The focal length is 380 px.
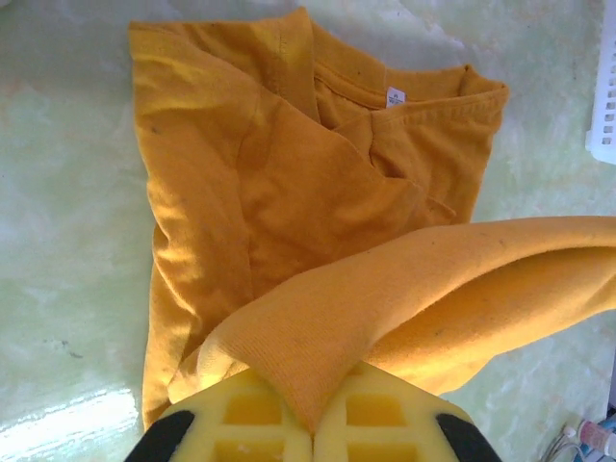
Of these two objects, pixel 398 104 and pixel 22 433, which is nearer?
pixel 22 433

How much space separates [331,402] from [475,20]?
294 millimetres

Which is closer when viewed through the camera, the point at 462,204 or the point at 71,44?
the point at 71,44

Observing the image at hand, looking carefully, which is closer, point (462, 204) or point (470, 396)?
point (462, 204)

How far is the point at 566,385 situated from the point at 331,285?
1.653 feet

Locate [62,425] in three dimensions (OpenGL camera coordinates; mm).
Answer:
(-114, -90, -173)

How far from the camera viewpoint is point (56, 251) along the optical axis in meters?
0.161

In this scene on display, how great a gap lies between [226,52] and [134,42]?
0.041 metres

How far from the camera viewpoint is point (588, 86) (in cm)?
36.1

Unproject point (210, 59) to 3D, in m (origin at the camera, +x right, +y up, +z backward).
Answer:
(-0.042, 0.074, -0.163)

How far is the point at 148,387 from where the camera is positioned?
0.184m

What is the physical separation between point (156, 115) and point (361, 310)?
0.125 meters

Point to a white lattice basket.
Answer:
[604, 96]

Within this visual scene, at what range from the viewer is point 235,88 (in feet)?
0.564

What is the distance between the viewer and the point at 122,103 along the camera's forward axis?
16.4 centimetres

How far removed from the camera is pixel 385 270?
0.095 m

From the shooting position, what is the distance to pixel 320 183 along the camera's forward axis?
8.13 inches

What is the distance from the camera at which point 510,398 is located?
15.12 inches
